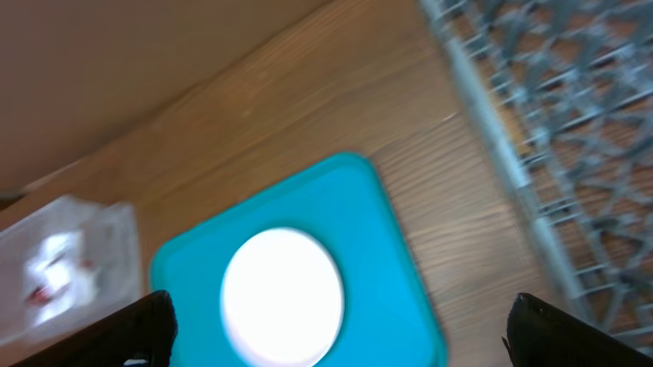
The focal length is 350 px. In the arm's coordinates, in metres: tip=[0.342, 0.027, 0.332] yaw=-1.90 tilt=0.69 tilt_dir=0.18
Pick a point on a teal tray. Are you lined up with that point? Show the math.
Teal tray: pixel (328, 202)
Spot straight below the gripper: (451, 257)
Offset right in the picture ~ -0.161 m
Offset up in the picture ~ 0.071 m
Picture right, in the arm's axes = (cos(yaw), sin(yaw)) = (cos(-1.90), sin(-1.90)) = (-0.323, -0.946)
Picture up, in the arm's axes = (-sin(yaw), cos(yaw)) = (0.946, -0.323)
Move = offset right * picture right + offset up * picture up = -0.161 * (-0.323, -0.946) + 0.071 * (0.946, -0.323) = (0.119, 0.129) m
Goal = tip + move = (0.342, 0.027) + (0.119, 0.129) = (0.461, 0.156) m
Distance to move = sqrt(0.119**2 + 0.129**2) = 0.176 m
Lined up (within 0.02 m)? 0.176 >= 0.02, so no
